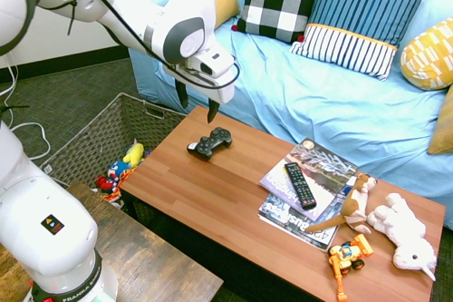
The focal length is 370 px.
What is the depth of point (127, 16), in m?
0.705
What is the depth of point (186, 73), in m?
0.882
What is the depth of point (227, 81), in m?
0.822
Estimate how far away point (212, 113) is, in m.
0.928
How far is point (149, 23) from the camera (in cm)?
69.3
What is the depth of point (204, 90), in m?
0.874
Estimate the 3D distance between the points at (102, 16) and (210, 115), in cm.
47.8
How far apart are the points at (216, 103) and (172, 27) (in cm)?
27.4
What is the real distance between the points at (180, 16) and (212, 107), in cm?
27.2
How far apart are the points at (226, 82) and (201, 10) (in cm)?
16.8
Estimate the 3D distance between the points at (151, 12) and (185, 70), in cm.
19.6
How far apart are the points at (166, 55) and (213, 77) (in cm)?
15.0
